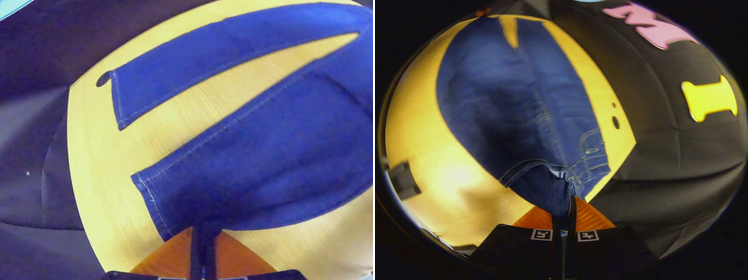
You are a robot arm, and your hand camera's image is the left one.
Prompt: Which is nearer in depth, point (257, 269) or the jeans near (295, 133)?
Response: point (257, 269)

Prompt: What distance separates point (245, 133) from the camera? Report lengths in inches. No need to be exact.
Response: 7 in

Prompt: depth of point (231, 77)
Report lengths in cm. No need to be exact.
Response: 22 cm

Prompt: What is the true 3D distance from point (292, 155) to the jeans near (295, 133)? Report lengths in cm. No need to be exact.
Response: 3 cm

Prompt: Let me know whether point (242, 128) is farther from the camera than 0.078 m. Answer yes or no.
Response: yes

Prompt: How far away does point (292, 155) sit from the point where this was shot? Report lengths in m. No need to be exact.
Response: 0.16 m

